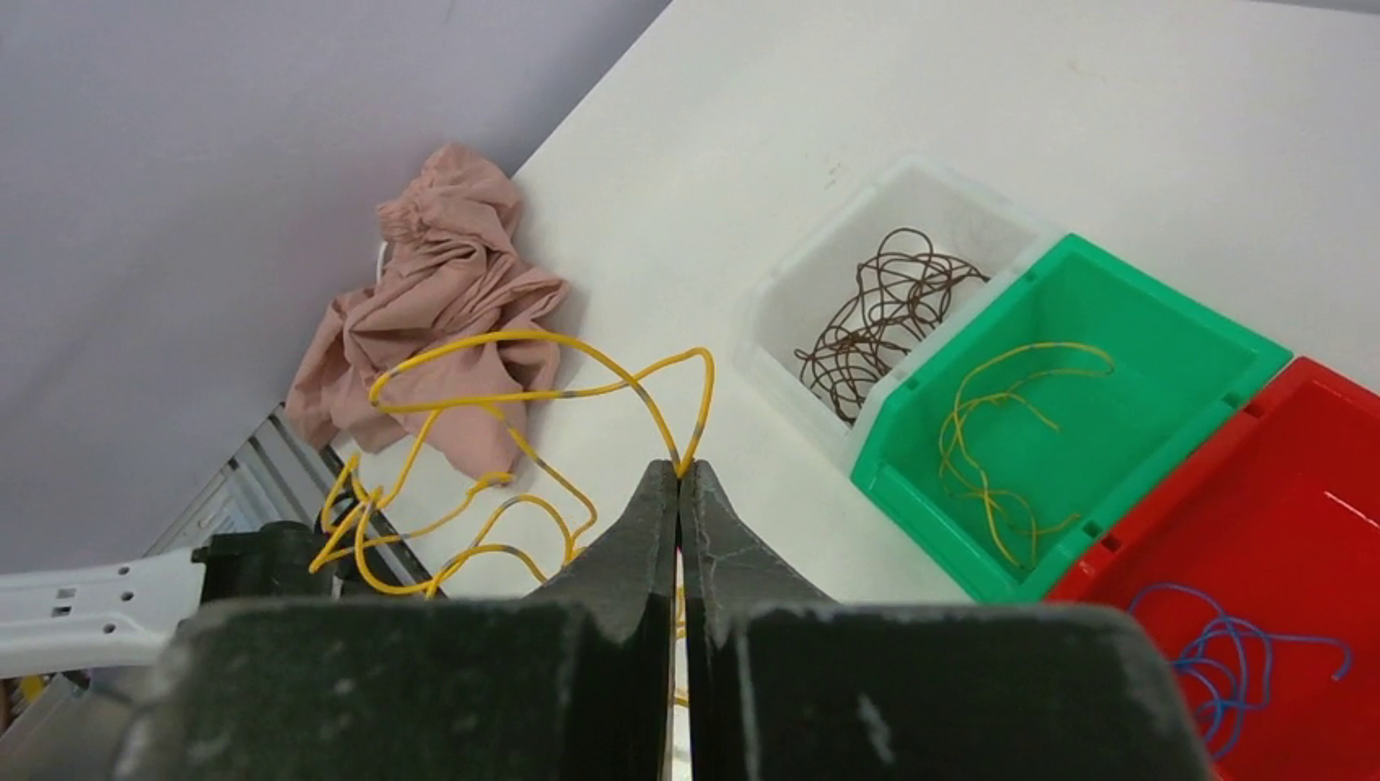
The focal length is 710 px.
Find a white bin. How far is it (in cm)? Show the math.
Position in the image: (980, 228)
Edge pixels: (777, 407), (978, 184)
Size in pixels = √((978 - 777)² + (407 - 184)²) = 300 px
Real size ≈ 18.6 cm
Depth = focal length × real size / size in pixels = 710 × 18.6 / 300 = 44.0 cm
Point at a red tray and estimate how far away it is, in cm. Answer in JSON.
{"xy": [1252, 529], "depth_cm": 35.7}
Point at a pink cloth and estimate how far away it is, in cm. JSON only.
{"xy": [458, 288], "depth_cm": 61.6}
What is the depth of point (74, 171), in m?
0.538
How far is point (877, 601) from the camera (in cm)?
41.6
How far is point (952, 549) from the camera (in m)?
0.374
